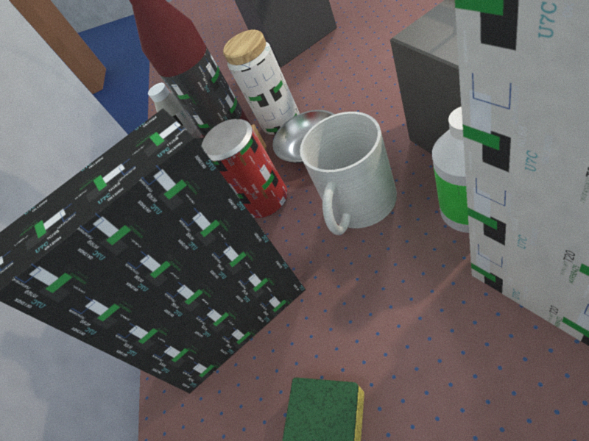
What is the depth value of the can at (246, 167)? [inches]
19.1 in

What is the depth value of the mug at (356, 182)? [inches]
17.1 in

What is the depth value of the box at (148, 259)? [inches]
12.8 in

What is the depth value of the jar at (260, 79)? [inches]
22.4 in

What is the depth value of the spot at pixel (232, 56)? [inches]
21.5 in

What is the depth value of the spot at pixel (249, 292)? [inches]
16.4 in

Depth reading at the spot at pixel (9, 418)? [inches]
25.3 in

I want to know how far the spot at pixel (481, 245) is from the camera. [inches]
14.1 in

